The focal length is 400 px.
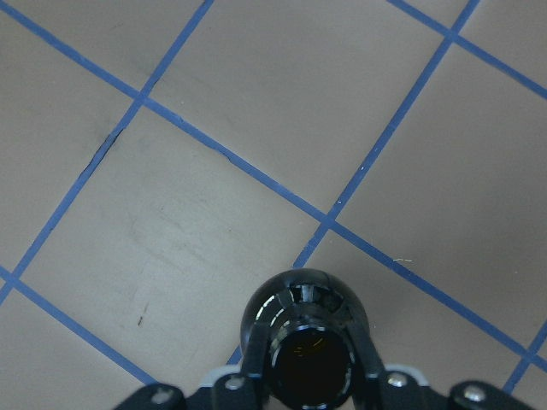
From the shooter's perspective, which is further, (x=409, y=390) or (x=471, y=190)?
(x=471, y=190)

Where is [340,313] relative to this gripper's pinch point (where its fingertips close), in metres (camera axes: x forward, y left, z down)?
(0.023, -0.018, -0.008)

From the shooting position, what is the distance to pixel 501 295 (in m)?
0.40

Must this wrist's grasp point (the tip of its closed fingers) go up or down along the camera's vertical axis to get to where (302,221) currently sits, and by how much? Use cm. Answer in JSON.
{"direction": "up", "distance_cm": 4.0}

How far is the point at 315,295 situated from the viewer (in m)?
0.19

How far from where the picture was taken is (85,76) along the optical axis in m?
0.43

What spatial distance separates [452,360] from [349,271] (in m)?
0.13

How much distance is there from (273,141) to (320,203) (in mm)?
82

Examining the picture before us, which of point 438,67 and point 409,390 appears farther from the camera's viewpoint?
point 438,67

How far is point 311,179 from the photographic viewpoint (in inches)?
16.35

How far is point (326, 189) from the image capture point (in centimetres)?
41.4

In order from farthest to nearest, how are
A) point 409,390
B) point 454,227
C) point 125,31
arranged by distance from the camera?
point 125,31 > point 454,227 > point 409,390

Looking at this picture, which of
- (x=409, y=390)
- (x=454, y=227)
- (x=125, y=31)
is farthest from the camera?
(x=125, y=31)

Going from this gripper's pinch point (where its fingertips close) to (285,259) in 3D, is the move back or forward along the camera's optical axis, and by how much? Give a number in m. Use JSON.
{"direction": "forward", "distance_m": 0.250}

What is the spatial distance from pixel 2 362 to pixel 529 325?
54.5cm

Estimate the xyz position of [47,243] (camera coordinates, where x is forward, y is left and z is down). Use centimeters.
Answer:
(42.0, 24.5, 4.2)

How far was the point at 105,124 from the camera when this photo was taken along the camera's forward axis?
0.43m

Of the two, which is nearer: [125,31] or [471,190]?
[471,190]

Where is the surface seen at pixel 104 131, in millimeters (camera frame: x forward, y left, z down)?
(427, 186, -79)

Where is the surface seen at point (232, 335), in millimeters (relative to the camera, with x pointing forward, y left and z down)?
(406, 46, 135)

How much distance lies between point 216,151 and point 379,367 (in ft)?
1.09

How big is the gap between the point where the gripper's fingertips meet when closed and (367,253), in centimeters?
26.0

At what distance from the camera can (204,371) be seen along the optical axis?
1.328ft

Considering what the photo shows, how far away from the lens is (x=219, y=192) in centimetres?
41.8

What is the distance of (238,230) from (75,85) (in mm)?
240

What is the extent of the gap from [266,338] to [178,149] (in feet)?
1.04

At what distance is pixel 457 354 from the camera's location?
0.40 m
